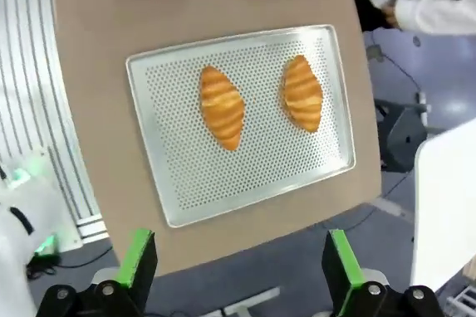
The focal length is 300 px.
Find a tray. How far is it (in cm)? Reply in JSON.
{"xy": [203, 180], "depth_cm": 53.6}
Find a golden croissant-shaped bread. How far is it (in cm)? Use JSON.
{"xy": [222, 102], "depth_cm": 48.0}
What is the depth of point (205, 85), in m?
0.484
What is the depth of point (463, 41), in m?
1.970
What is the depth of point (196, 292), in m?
1.548
